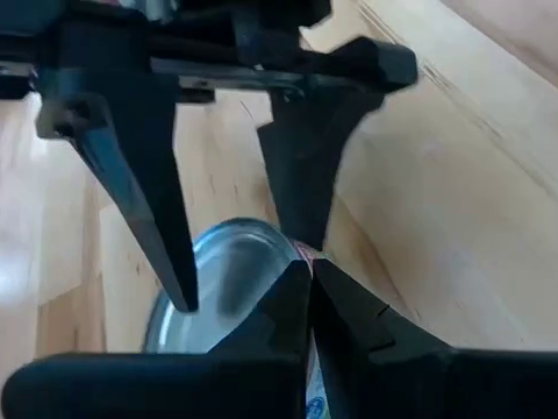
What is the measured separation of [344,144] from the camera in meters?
0.15

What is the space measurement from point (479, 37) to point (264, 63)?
0.17m

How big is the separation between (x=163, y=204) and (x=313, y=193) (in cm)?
6.2

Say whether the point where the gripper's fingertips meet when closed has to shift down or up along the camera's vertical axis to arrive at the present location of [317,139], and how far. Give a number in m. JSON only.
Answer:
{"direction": "up", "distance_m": 0.048}

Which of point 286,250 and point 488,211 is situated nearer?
point 286,250

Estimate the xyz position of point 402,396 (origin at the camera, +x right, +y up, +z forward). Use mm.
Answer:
(16, -23, 47)

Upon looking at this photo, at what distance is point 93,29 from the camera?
0.09 meters

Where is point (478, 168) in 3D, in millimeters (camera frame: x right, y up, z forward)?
(96, 20, 181)

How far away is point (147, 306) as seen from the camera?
0.20 metres

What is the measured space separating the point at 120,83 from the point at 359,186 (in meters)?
0.13

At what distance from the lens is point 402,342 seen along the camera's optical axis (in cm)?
6.0

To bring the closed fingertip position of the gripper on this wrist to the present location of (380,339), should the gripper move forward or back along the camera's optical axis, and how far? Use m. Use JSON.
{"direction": "back", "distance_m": 0.047}

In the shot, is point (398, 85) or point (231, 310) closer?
point (231, 310)

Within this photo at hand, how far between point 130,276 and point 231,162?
0.09 meters

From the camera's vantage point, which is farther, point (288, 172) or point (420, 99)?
point (420, 99)

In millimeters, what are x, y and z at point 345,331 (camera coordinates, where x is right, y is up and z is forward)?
(12, -22, 68)

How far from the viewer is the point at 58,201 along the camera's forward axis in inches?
10.24

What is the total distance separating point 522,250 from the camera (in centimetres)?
15.5

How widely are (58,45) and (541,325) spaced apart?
0.18 metres

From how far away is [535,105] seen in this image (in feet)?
0.62

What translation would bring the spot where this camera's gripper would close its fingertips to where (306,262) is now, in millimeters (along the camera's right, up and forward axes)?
(-2, 5, -5)

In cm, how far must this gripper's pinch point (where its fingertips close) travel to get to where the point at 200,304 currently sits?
4.9

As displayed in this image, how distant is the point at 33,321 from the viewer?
0.21 meters

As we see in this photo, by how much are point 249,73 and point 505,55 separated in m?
0.17

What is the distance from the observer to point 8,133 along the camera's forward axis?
331mm

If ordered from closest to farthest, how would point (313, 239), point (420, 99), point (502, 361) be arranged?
point (502, 361) < point (313, 239) < point (420, 99)

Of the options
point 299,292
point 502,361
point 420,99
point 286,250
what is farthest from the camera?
point 420,99
